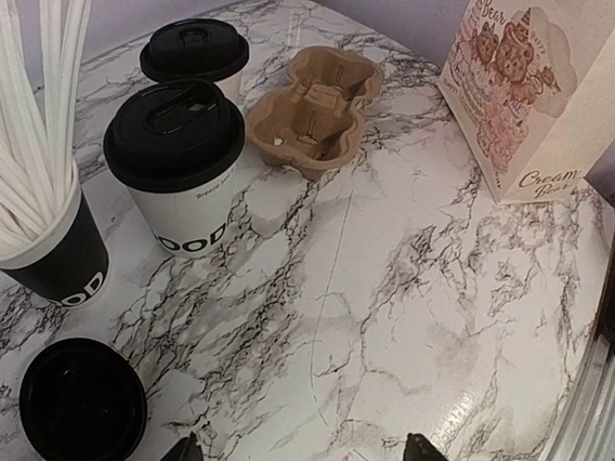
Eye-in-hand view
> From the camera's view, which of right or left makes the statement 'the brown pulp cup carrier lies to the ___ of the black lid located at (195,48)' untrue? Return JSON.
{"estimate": "left"}
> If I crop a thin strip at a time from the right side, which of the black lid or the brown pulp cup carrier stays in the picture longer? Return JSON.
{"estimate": "the black lid"}
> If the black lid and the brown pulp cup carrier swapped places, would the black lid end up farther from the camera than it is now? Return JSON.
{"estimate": "yes"}
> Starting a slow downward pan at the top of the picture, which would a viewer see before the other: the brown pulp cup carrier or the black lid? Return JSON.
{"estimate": "the black lid"}
